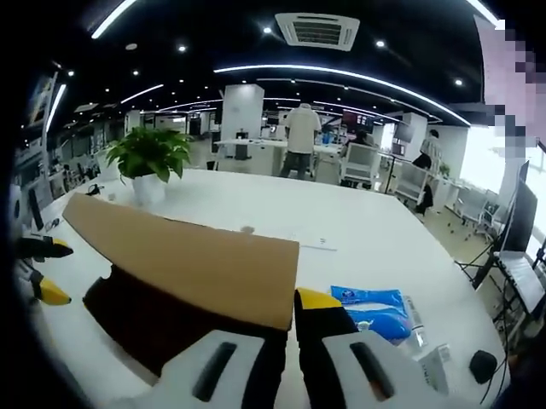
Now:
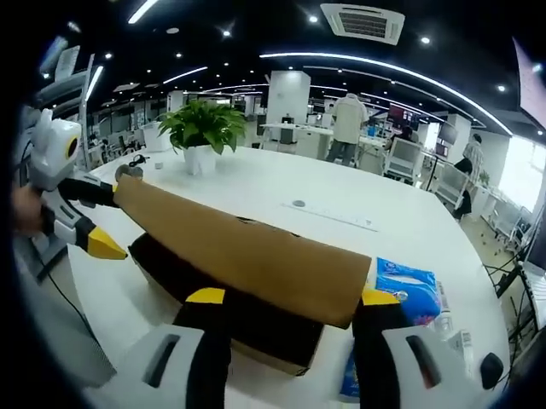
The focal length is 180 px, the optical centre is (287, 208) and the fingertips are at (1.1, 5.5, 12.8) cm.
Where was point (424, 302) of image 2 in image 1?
[390, 329]
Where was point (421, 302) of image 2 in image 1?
[387, 329]
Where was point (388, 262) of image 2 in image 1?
[346, 290]
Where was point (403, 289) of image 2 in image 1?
[365, 318]
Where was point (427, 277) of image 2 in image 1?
[392, 298]
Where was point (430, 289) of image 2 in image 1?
[397, 311]
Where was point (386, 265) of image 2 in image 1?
[344, 294]
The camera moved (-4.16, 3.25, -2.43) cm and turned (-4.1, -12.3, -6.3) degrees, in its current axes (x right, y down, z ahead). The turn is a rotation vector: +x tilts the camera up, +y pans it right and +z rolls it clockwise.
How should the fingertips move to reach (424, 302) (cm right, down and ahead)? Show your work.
In image 1: (390, 329)
Lens distortion: too large to triangulate
Estimated depth ≈ 18.5 cm
Right of the camera ≈ 20.9 cm
Down from the camera ≈ 14.5 cm
From the fingertips = (right, down, depth) - fingertips = (20.9, 14.5, 18.5) - (1.1, 5.5, 12.8) = (19.8, 9.0, 5.7) cm
Would the fingertips close on that exact spot? no
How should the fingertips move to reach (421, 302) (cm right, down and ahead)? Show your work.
In image 1: (387, 329)
Lens distortion: too large to triangulate
Estimated depth ≈ 18.6 cm
Right of the camera ≈ 20.3 cm
Down from the camera ≈ 14.3 cm
From the fingertips = (right, down, depth) - fingertips = (20.3, 14.3, 18.6) - (1.1, 5.5, 12.8) = (19.2, 8.8, 5.8) cm
Would the fingertips close on that exact spot? no
